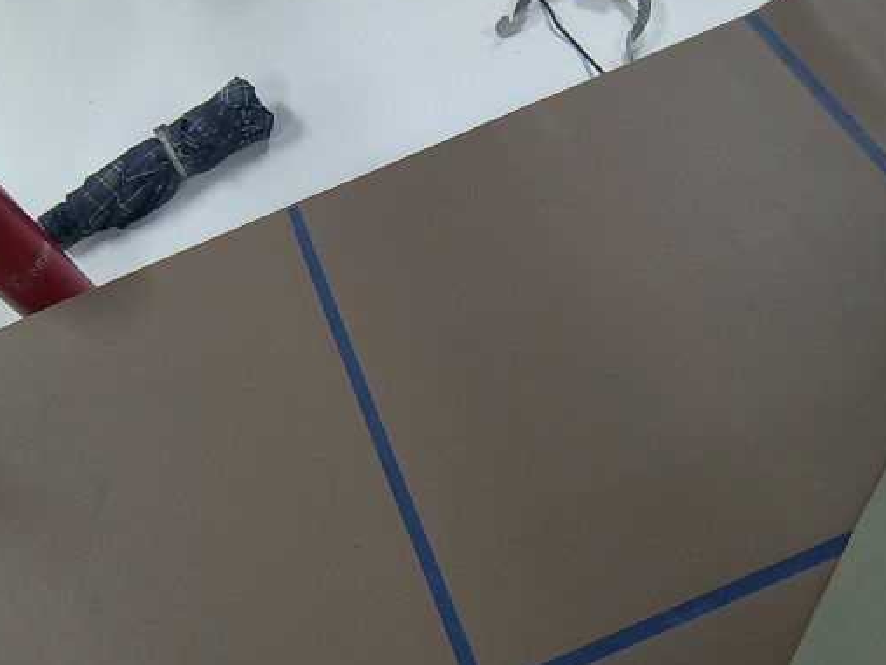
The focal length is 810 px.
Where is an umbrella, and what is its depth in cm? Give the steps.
Location: (227, 123)
Edge pixels: (139, 144), (172, 195)
Size in the image = sqrt((172 - 139)**2 + (195 - 144)**2) = 61 px
Real size ~ 5.6 cm
Depth = focal length * real size / size in the image = 810 * 5.6 / 61 = 74.4 cm
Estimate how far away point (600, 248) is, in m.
0.583
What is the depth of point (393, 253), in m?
0.612
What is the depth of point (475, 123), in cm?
78.9
